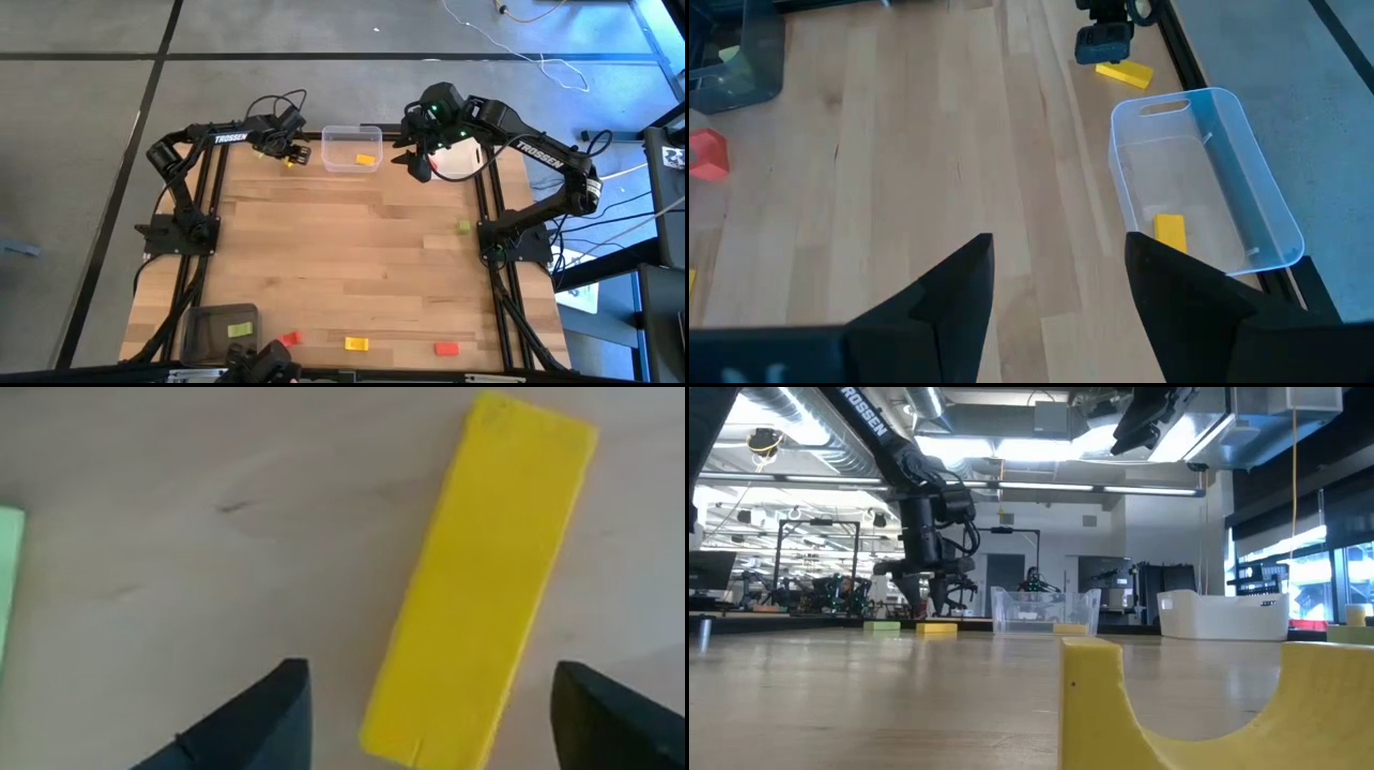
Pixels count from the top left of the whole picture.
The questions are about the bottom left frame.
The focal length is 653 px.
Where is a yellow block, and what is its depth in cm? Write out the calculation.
Pixel: (481, 580)
Edge pixels: (415, 768), (538, 408)
Size in the image = √((538 − 415)² + (768 − 408)²) = 380 px
Physical size ≈ 7.4 cm
Distance from the camera = focal length × physical size ÷ size in the image = 653 × 7.4 ÷ 380 = 12.7 cm
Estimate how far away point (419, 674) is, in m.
0.127
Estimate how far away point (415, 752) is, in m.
0.128
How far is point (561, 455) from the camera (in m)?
0.124
